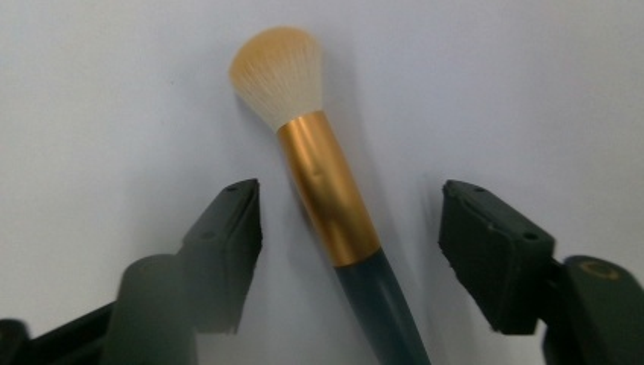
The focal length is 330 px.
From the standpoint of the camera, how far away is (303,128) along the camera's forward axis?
0.312ft

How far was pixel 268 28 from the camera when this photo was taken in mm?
117

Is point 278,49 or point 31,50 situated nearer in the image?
point 278,49

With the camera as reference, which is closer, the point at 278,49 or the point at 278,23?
the point at 278,49

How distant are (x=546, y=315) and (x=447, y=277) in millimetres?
47

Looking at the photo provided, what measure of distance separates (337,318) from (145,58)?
11.8cm

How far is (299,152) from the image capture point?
97 mm

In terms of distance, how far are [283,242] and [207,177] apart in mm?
37

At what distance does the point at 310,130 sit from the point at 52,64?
110 mm

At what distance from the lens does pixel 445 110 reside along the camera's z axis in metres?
0.111

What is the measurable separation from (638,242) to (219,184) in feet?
0.462

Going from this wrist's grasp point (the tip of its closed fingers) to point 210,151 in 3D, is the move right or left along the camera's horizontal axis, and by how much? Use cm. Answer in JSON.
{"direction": "left", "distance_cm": 4.9}

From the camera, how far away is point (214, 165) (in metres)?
0.120

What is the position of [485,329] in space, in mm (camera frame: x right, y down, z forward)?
(55, 50, 111)

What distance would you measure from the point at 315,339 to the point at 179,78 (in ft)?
0.350

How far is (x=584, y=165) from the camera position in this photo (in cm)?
10.7

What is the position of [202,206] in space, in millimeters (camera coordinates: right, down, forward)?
(-43, 9, 121)

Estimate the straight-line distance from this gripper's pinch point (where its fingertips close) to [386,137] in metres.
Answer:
0.026

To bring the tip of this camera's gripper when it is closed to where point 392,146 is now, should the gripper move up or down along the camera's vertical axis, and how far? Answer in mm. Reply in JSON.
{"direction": "up", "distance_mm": 18}

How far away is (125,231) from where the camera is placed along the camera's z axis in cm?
12.4

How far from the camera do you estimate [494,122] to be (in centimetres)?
10.9

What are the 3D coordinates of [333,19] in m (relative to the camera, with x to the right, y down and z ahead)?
(0.004, -0.057, 0.115)

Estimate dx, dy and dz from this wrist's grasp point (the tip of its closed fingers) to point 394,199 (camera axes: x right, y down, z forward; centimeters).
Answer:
(1.6, 0.0, 0.1)

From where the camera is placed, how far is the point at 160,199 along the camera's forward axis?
0.402ft
